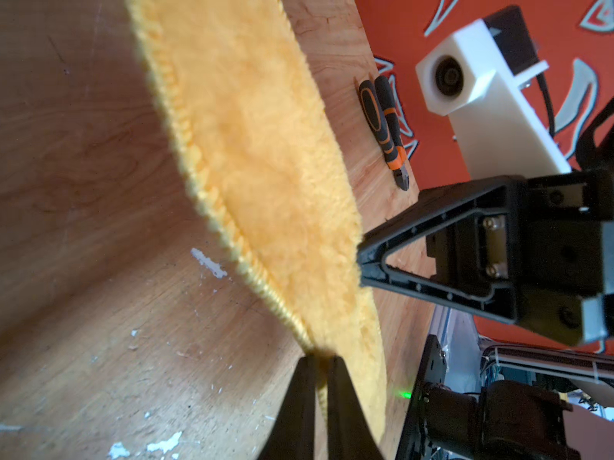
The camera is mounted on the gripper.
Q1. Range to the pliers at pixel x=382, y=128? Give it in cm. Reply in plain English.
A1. The camera is separated from the pliers at pixel x=382, y=128 by 33.3 cm.

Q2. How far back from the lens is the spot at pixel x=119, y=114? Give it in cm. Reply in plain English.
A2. The spot at pixel x=119, y=114 sits 13.7 cm from the camera.

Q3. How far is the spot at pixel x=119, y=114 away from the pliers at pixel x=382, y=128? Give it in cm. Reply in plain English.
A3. In the real scene, the spot at pixel x=119, y=114 and the pliers at pixel x=382, y=128 are separated by 28.7 cm, point to point.

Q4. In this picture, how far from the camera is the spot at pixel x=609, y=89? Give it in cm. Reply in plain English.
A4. From where the picture was taken, the spot at pixel x=609, y=89 is about 31.6 cm away.

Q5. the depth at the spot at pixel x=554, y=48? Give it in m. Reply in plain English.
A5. Relative to the camera, the spot at pixel x=554, y=48 sits at a depth of 0.323 m.

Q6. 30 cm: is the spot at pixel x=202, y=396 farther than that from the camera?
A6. no

